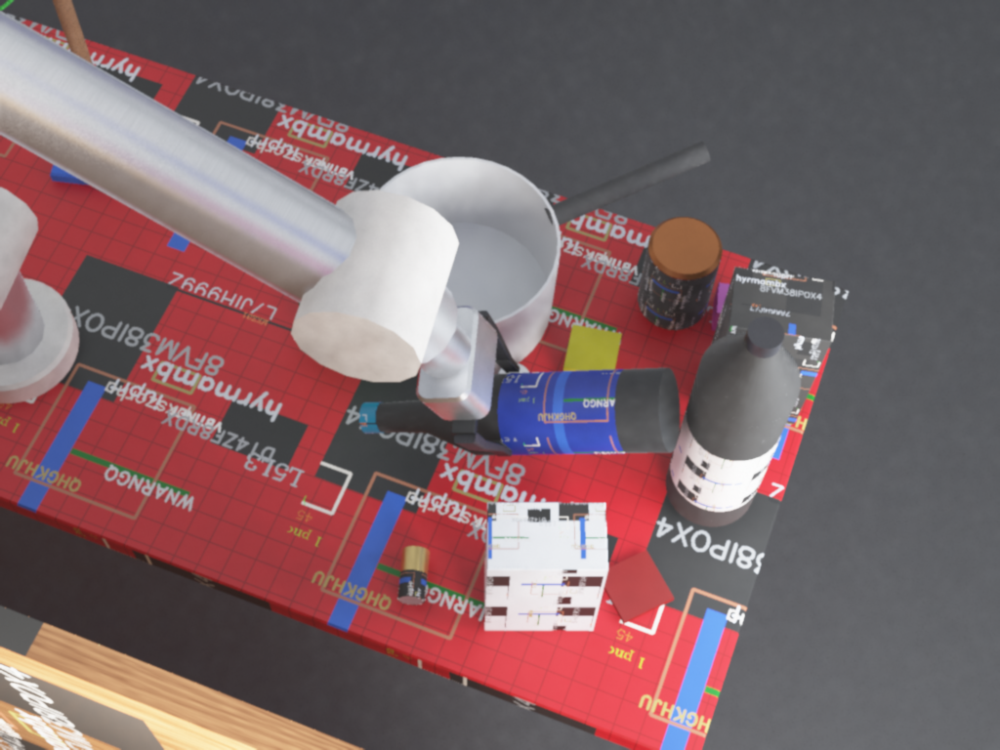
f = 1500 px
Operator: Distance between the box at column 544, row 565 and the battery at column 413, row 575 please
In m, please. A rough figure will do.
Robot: Roughly 0.2 metres
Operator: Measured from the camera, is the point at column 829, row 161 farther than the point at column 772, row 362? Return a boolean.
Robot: True
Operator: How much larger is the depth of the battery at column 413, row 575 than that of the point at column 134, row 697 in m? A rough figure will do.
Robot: Roughly 0.6 metres
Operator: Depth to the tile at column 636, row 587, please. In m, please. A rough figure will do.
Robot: Roughly 1.4 metres
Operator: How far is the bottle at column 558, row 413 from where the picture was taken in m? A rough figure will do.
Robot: Roughly 1.3 metres
